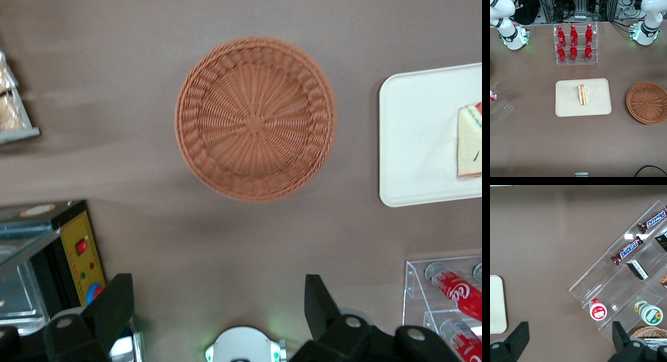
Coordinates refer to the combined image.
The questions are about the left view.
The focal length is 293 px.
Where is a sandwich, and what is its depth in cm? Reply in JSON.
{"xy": [470, 141], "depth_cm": 58.0}
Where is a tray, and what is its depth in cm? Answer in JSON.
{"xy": [414, 135], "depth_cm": 58.0}
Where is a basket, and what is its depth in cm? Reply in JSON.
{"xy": [256, 118], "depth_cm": 56.7}
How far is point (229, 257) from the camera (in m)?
0.667
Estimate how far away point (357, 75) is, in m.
0.553
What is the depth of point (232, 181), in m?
0.586
